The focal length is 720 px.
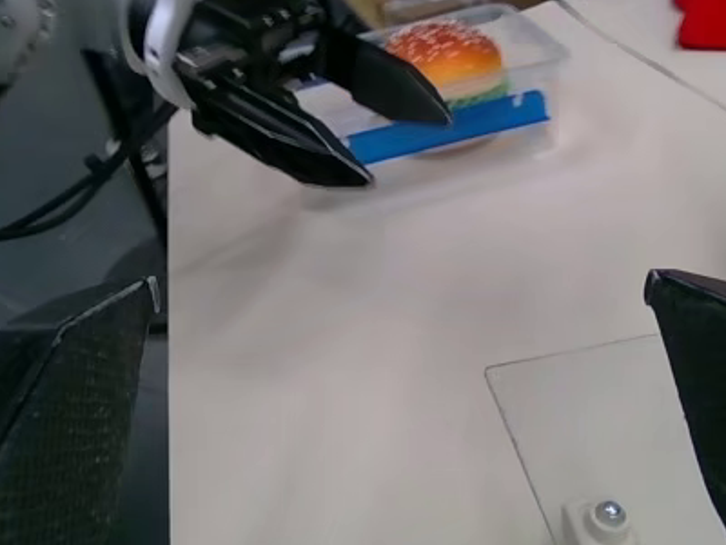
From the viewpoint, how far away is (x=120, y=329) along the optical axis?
0.289 feet

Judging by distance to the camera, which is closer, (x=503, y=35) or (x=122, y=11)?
(x=122, y=11)

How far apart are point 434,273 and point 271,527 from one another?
164mm

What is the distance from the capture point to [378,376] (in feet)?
1.105

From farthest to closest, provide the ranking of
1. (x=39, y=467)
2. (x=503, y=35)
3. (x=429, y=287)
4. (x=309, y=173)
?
(x=503, y=35)
(x=429, y=287)
(x=309, y=173)
(x=39, y=467)

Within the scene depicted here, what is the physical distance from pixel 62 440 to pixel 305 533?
0.730 feet

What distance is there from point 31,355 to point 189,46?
24.3 centimetres

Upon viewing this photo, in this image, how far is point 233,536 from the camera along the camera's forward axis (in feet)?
0.925

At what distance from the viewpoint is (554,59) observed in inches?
17.25

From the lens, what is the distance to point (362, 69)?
31.9 centimetres

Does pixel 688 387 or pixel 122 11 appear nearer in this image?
pixel 688 387

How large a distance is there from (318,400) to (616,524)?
141mm

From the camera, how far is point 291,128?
26.9 cm

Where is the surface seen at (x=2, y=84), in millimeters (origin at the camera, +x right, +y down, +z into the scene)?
(-177, -92, 349)

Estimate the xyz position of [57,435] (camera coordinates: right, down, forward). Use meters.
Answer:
(-0.030, 0.016, 0.071)

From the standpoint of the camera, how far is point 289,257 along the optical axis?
16.81 inches

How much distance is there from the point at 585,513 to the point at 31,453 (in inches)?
8.89

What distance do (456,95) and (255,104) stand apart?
189 mm

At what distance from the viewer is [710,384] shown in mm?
86

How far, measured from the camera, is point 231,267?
0.427 meters

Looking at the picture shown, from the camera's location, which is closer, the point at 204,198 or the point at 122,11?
the point at 122,11

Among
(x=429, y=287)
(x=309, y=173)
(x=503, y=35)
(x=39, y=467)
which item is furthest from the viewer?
(x=503, y=35)

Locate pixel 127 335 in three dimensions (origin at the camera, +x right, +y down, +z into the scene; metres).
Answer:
(-0.029, 0.008, 0.090)
